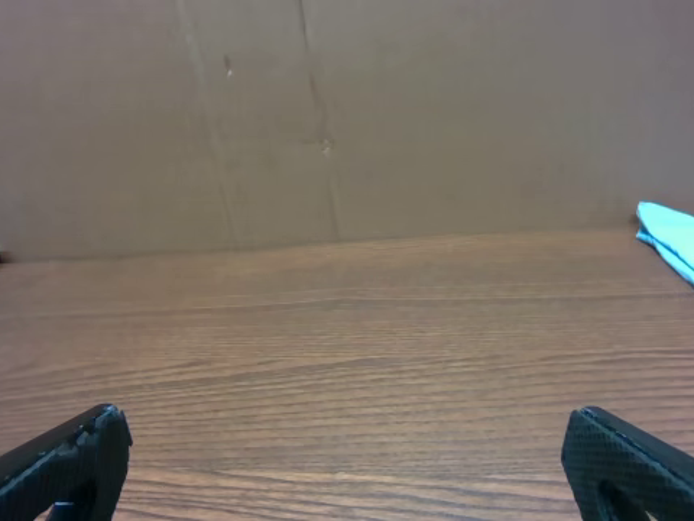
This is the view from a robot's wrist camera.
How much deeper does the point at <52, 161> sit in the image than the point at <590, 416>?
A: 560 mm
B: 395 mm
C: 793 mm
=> A: 560 mm
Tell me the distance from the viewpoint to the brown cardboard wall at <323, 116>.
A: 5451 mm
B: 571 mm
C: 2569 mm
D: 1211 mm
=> B: 571 mm
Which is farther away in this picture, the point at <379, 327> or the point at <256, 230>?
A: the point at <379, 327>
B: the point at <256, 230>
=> B: the point at <256, 230>
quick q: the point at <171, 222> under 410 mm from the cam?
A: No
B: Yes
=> A: No
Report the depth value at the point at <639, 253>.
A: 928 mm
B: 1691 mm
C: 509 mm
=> C: 509 mm
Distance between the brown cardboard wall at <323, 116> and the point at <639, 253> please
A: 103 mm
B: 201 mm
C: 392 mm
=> C: 392 mm
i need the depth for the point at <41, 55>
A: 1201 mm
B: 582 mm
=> B: 582 mm
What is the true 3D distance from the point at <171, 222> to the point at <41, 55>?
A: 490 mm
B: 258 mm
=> B: 258 mm
